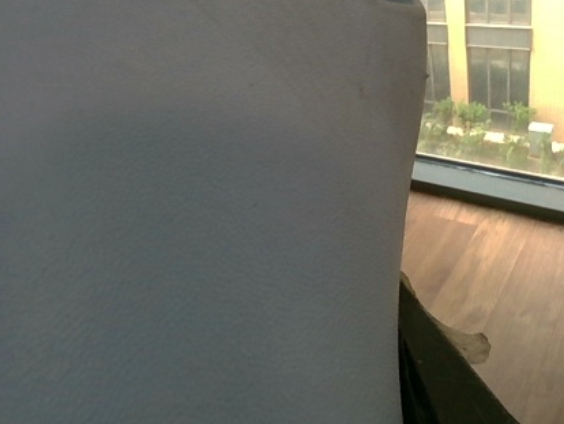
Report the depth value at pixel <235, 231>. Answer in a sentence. Relative to the camera, pixel <235, 231> sits at a depth of 6.8 centimetres.
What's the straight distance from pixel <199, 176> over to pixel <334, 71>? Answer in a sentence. The segment joining pixel <199, 176> and pixel <334, 71> has a length of 2.5 centimetres.
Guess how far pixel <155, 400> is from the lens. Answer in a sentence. Relative to the camera, pixel <155, 400> sits at a depth of 6.4 centimetres.
